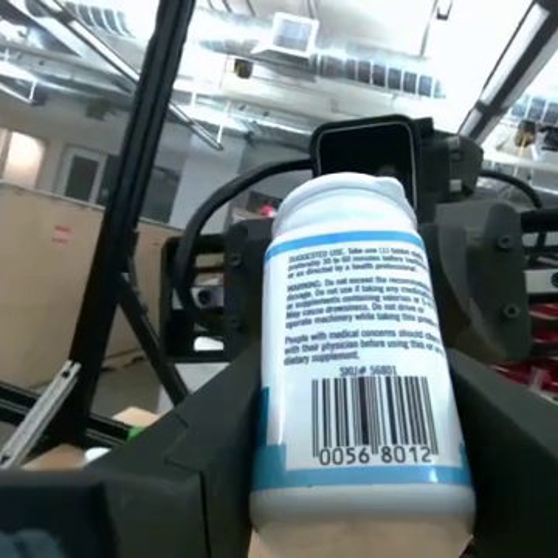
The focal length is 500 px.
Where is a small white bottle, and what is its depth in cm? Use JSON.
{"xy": [361, 493], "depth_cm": 7.4}
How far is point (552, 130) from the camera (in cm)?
414.3
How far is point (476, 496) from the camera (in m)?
0.081
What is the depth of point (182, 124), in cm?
508.1
